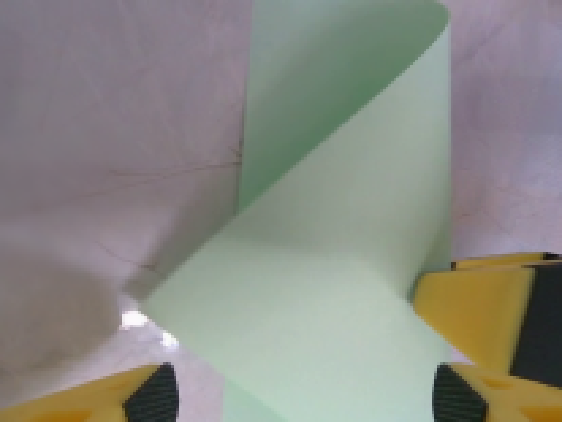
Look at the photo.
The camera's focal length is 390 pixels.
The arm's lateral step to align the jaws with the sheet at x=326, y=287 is 0.8 cm to the right.
